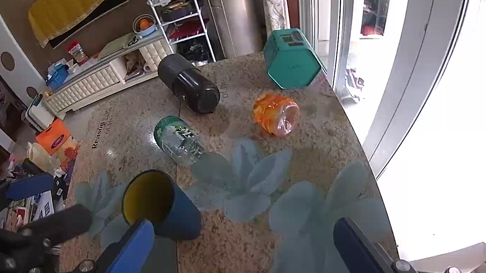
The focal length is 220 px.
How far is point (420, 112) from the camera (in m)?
0.487
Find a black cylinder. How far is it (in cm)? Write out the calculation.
Pixel: (186, 81)
Endpoints: (177, 97), (200, 71)
Size in the image = √((200 − 177)² + (97 − 71)²) = 35 px
True size ≈ 6.9 cm
Distance = focal length × true size ÷ size in the image = 220 × 6.9 ÷ 35 = 43.4 cm
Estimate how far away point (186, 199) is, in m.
0.266
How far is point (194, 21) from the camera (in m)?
1.584
